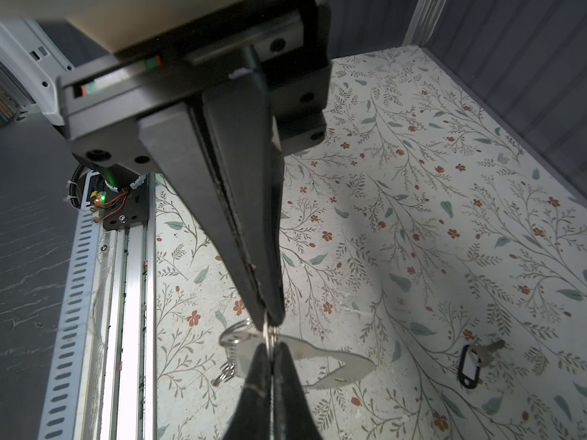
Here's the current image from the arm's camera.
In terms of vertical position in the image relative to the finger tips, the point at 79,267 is further up.
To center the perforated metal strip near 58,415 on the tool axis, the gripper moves 24.8cm left and 24.0cm down.
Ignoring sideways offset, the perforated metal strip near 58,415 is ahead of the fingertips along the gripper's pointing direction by 10.1cm.
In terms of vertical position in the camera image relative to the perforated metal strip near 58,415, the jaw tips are further up.
